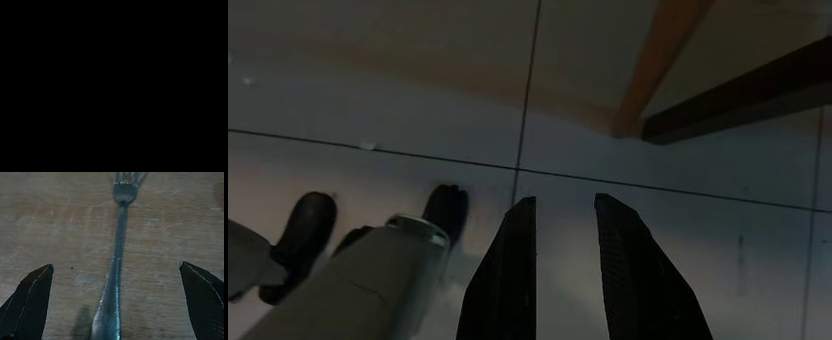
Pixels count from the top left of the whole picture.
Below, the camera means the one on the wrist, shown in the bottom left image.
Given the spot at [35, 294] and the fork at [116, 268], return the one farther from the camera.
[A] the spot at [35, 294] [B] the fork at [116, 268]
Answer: [B]
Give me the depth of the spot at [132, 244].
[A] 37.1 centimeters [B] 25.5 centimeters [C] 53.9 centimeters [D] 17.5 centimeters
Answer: [D]
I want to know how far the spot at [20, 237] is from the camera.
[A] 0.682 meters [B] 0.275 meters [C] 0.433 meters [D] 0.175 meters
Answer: [D]
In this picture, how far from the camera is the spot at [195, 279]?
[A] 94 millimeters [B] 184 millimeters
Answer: [A]
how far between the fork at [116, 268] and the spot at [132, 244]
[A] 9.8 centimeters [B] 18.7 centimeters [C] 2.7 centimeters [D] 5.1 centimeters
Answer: [C]
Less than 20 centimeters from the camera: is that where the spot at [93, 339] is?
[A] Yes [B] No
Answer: [A]
